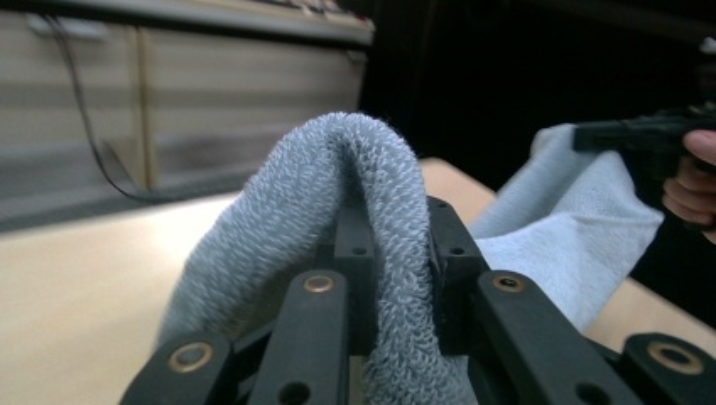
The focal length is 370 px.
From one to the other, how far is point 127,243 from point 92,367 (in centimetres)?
13.5

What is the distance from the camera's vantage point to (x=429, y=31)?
4.208 feet

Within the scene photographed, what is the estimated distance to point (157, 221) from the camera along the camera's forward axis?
0.403 metres

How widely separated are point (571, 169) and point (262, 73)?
4.760ft

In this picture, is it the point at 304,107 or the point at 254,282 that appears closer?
the point at 254,282

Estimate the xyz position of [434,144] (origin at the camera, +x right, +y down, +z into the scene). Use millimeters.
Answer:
(304, -223, 1417)

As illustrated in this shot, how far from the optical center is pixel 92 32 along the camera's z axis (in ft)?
3.544

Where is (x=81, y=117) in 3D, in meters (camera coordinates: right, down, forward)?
(-0.881, -0.272, 1.163)

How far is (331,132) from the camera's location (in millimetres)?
107

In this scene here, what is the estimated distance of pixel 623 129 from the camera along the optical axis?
31.4cm

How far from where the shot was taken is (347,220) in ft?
0.310

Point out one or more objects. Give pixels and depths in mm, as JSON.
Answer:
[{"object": "towel", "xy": [372, 194], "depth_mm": 95}]

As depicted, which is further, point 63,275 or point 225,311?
point 63,275

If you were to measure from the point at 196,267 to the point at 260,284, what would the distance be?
21 mm

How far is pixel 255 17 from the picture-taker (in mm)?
1233

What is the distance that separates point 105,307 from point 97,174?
144.9 cm

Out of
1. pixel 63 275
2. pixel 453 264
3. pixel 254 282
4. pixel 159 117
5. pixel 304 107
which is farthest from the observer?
pixel 304 107

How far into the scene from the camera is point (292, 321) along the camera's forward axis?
0.204 ft
